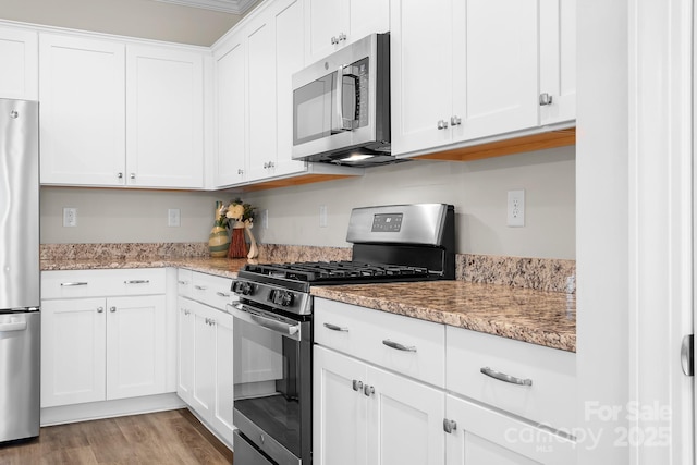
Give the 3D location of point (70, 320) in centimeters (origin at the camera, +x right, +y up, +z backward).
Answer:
(-158, -50, -357)

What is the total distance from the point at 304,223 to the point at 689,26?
9.56 feet

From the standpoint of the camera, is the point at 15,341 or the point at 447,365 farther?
the point at 15,341

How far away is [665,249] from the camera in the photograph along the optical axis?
3.02ft

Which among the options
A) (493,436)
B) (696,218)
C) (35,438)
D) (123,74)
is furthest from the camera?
(123,74)

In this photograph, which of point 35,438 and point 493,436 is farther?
point 35,438

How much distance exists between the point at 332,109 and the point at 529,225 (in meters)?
0.96

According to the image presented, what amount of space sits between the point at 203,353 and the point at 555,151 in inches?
85.0

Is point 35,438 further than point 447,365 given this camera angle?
Yes

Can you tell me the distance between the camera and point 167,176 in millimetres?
4156

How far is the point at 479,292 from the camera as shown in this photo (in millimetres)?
1975

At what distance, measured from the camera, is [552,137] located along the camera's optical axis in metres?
1.86

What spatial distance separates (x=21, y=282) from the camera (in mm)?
3277

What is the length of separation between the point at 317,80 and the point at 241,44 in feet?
3.80

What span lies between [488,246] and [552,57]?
86 cm

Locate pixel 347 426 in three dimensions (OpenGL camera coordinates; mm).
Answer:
(-2, -599, -1950)

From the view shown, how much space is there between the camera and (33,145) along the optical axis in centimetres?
329

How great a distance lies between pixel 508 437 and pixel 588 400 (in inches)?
12.4

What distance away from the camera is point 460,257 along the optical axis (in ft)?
7.93

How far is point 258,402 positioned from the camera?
2521 mm

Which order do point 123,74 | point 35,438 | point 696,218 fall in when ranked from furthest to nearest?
point 123,74
point 35,438
point 696,218

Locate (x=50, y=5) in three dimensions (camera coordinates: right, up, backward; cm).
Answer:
(-188, 143, -399)

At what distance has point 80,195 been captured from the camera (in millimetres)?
4156
